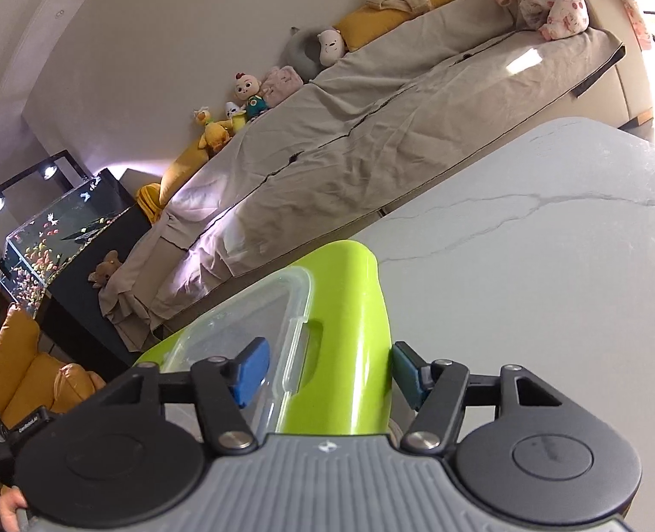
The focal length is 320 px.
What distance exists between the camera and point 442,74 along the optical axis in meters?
1.002

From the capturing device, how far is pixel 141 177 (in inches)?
71.41

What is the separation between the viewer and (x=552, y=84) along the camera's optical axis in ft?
2.230

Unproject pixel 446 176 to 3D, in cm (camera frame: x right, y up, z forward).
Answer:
(35.4, 26.8, 88.7)

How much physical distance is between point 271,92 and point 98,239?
1236 millimetres

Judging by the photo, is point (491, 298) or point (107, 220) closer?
point (491, 298)

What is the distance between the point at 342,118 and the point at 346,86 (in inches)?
6.28

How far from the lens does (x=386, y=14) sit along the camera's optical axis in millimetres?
1152

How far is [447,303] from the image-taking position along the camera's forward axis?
0.340 meters

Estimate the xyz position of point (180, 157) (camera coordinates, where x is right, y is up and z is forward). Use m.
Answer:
(-0.858, 0.641, 1.665)

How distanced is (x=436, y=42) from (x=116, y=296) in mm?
1889

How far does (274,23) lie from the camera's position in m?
1.318

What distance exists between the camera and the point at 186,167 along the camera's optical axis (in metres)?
1.629

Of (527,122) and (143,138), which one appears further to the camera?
(143,138)

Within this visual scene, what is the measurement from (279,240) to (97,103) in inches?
68.67

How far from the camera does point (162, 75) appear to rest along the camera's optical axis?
1.456m

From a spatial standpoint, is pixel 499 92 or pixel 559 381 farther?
pixel 499 92
